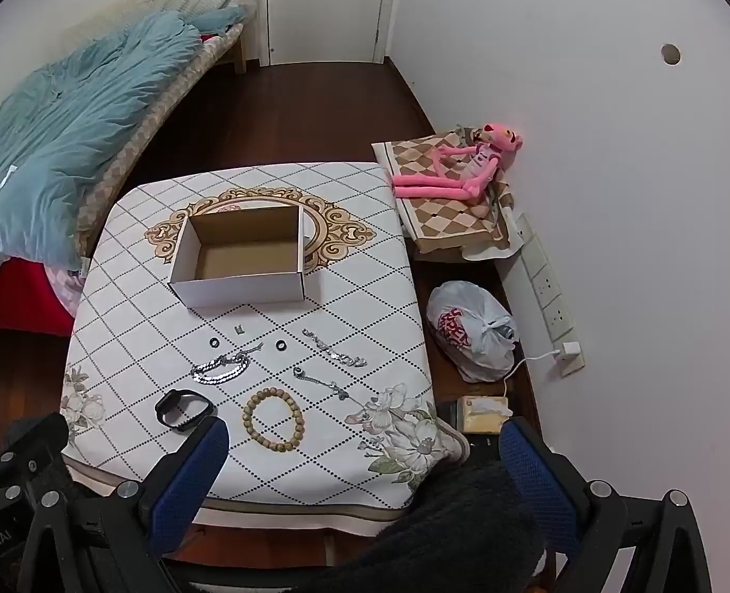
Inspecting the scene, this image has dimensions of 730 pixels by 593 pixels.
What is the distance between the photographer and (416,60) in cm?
148.6

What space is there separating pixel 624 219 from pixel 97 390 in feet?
3.125

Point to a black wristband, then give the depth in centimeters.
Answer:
(184, 409), 35.5 centimeters

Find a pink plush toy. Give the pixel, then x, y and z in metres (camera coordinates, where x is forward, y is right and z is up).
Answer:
[463, 169], at (0.908, 0.298, 0.391)

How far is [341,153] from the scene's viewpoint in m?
1.366

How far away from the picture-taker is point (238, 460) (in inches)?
13.07

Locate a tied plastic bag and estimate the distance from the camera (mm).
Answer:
(473, 330), 758 mm

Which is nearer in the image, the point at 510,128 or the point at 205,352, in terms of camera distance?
the point at 205,352

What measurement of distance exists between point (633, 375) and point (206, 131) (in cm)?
196.2

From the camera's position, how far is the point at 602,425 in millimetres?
518

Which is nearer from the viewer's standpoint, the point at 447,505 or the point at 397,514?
the point at 447,505

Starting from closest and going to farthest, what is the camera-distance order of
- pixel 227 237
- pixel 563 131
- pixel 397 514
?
pixel 397 514 → pixel 227 237 → pixel 563 131

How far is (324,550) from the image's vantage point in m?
0.600

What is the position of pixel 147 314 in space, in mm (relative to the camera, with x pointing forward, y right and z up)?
(417, -332, -21)

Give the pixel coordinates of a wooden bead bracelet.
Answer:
(273, 417)

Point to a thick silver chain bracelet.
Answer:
(221, 369)

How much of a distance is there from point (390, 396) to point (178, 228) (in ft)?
1.500

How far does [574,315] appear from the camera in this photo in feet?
2.087

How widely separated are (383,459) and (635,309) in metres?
0.532

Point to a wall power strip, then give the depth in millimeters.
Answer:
(550, 295), 720 millimeters

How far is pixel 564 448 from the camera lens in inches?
24.77

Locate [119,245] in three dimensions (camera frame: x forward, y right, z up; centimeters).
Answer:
(47.8, -46.0, 10.9)

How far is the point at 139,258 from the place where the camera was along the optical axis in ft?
1.530
